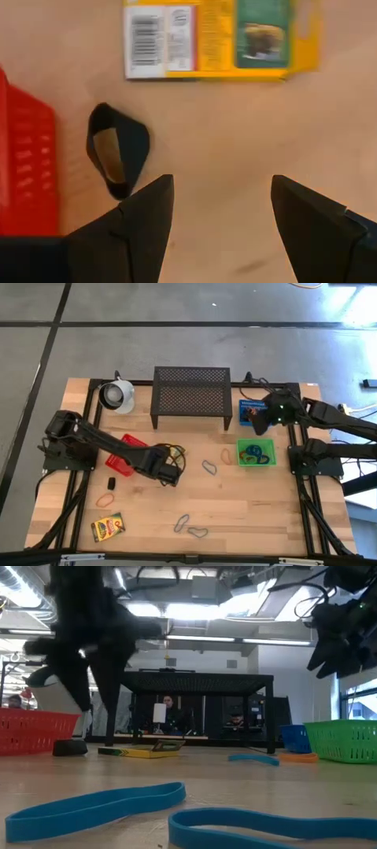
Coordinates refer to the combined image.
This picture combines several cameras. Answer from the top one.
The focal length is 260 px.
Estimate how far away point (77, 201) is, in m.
0.168
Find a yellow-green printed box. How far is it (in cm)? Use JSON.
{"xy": [219, 35], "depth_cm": 15.2}
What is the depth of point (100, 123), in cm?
15.7
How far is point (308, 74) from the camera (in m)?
0.164
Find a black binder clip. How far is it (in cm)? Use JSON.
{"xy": [117, 151], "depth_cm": 16.3}
